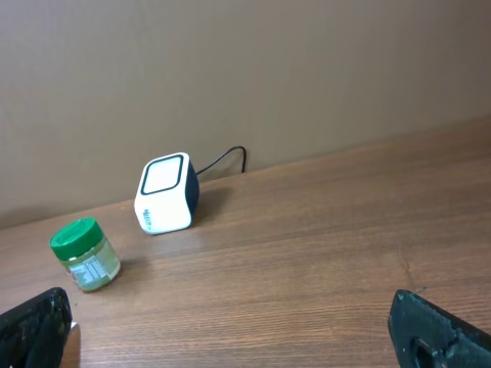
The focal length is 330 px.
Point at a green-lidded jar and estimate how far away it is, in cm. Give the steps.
Position in the image: (80, 244)
Edge pixels: (67, 224), (106, 283)
Span in the image = √((106 - 67)² + (283 - 224)²) = 71 px
Actual span ≈ 9.8 cm
Depth = focal length · actual span / span in the image = 330 · 9.8 / 71 = 45.5 cm
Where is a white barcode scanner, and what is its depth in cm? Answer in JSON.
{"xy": [168, 188], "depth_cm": 52.3}
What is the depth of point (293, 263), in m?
0.379
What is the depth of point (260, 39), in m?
0.538
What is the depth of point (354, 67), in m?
0.538
